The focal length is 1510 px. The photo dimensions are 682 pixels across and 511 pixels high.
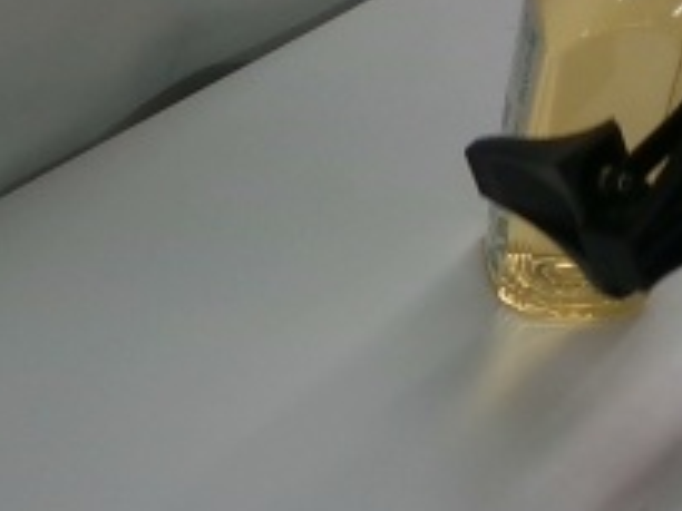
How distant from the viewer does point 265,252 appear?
529mm

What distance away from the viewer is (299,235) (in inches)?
21.05

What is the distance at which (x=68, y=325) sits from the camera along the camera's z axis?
507mm

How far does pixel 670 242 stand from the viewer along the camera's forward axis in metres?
0.459

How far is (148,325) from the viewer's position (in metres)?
0.507

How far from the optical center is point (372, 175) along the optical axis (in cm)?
55.4

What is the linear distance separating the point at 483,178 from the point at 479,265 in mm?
43

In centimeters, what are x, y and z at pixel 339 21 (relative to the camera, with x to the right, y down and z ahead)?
(-0.1, -9.3, 60.5)

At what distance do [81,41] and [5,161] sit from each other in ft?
0.184

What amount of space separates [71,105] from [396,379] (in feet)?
0.646

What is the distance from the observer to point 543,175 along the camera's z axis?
0.466m

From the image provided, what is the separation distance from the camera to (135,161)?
555 millimetres

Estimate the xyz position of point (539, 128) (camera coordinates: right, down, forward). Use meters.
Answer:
(0.065, -0.041, 0.503)

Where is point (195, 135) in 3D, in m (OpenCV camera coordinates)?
(-0.054, -0.045, 0.564)

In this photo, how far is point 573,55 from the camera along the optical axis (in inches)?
18.79

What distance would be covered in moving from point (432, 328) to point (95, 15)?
0.192m

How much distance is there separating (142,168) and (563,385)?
17.3 centimetres

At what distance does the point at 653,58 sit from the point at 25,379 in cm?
22.3
